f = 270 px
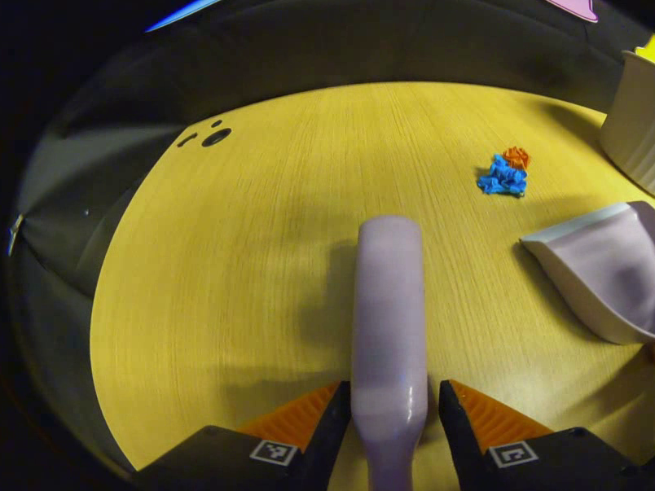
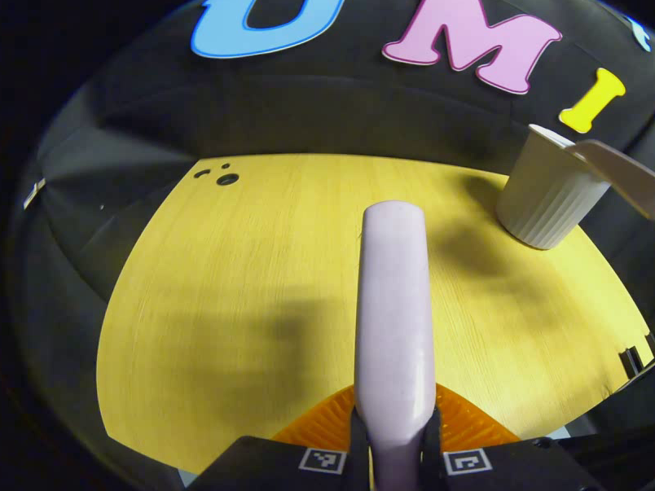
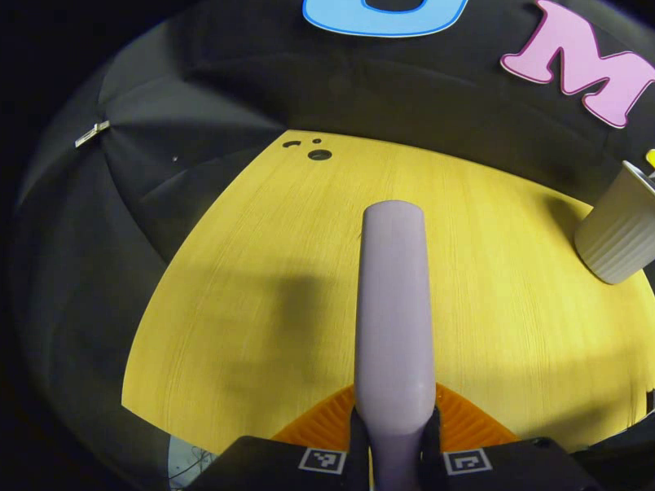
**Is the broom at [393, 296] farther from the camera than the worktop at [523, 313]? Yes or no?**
no

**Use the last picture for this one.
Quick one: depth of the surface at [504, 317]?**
11.4 inches

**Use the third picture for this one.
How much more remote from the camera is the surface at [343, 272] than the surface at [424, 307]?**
9.5 inches

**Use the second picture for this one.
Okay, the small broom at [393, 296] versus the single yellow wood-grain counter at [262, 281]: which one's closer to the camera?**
the small broom

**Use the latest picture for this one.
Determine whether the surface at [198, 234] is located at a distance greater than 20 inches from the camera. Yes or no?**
no

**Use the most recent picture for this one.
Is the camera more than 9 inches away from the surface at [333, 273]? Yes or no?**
yes

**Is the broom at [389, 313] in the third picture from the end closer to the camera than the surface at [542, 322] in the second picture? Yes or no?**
yes

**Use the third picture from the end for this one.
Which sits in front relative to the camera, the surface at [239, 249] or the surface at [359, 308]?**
the surface at [359, 308]

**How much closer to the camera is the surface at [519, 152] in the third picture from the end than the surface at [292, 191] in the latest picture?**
10.9 inches

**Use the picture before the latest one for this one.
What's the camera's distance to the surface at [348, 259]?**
15.8 inches

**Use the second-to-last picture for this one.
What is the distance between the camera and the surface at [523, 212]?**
15.4 inches

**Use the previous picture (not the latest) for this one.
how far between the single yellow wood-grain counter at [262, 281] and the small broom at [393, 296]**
11.1 inches

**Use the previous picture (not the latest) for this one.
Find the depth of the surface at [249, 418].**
8.7 inches

